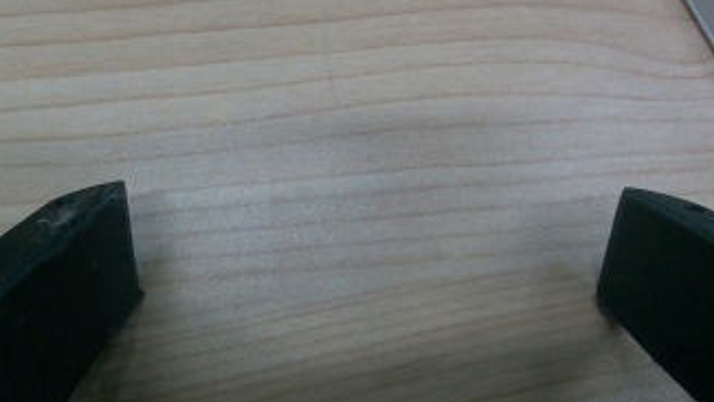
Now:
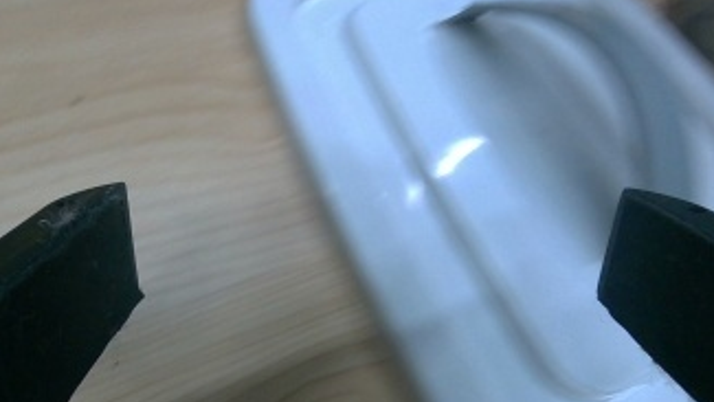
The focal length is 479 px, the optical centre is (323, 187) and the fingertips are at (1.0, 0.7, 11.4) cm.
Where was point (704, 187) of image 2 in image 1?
out of view
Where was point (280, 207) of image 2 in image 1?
out of view
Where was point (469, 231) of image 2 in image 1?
out of view
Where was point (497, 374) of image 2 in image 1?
out of view
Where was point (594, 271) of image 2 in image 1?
out of view
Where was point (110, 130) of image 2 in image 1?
[468, 17]
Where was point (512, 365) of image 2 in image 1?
out of view
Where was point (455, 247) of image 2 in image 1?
out of view
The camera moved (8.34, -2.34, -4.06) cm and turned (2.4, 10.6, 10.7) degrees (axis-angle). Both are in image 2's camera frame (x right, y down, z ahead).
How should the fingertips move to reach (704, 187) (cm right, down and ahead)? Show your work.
In image 1: out of view, so can't triangulate
Estimated depth ≈ 18.3 cm
Right of the camera = (x - centre x) * depth / focal length = (704 - 323) * 18.3 / 479 = 14.6 cm
Down from the camera = (y - centre y) * depth / focal length = (187 - 187) * 18.3 / 479 = 0.0 cm
Offset = (right, down, depth) - fingertips = (14.6, 0.0, 18.3) - (1.0, 0.7, 11.4) = (13.6, -0.7, 6.9) cm
If I closed now, would that point be between the fingertips? no
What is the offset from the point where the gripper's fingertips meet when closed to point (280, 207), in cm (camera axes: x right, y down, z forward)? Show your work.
In image 1: out of view, so can't triangulate
Estimated depth ≈ 16.5 cm
Right of the camera = (x - centre x) * depth / focal length = (280 - 323) * 16.5 / 479 = -1.5 cm
Down from the camera = (y - centre y) * depth / focal length = (207 - 187) * 16.5 / 479 = 0.7 cm
Offset = (right, down, depth) - fingertips = (-1.5, 0.7, 16.5) - (1.0, 0.7, 11.4) = (-2.5, 0.0, 5.1) cm
If I closed now, would that point be between the fingertips? no
